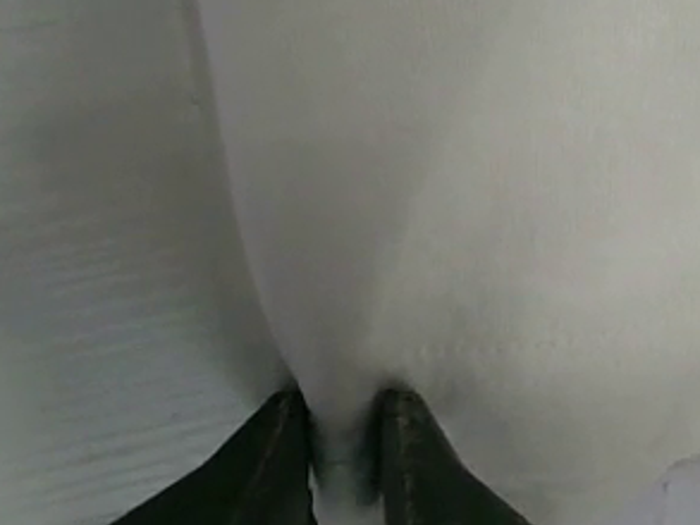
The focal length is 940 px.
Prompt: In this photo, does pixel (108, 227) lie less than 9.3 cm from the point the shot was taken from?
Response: No.

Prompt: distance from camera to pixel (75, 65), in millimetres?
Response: ~105 mm.

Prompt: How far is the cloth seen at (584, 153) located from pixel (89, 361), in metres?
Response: ~0.074 m.

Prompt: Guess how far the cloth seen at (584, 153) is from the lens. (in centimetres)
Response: ~12.7 cm.

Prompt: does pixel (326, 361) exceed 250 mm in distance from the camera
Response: No.

